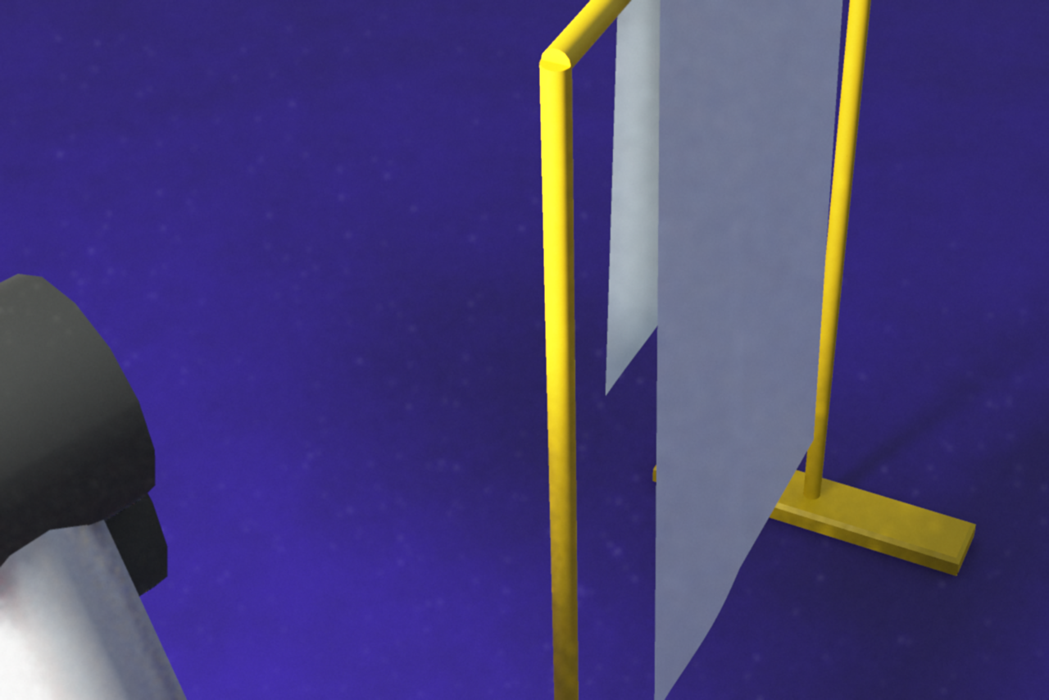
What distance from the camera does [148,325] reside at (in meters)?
1.103

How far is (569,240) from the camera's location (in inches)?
21.37

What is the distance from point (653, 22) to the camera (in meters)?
0.590

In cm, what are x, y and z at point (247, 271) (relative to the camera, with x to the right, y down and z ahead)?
(-16.3, -4.6, 114.0)

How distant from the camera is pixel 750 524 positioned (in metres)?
0.805

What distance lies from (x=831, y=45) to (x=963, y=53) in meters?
0.612

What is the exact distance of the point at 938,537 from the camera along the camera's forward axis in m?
0.943

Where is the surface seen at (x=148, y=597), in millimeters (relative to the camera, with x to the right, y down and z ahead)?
(-183, 121, 941)

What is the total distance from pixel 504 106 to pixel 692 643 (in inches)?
22.82

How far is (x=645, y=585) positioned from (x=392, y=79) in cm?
48.9

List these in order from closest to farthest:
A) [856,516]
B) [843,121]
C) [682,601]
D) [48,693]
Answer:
[48,693] → [682,601] → [843,121] → [856,516]

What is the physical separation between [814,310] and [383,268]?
1.278 ft

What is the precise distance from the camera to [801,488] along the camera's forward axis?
97.1 cm

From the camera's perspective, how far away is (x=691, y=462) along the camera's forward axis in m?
0.701

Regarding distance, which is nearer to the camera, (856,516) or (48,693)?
(48,693)

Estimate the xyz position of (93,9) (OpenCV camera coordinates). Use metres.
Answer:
(-0.309, -0.244, 1.382)

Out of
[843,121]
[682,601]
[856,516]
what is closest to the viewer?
[682,601]

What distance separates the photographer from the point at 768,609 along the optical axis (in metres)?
0.925

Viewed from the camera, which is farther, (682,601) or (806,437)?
(806,437)

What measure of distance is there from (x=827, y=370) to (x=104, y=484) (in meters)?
0.503

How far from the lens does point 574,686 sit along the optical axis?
2.183 ft

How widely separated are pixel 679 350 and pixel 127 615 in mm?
236
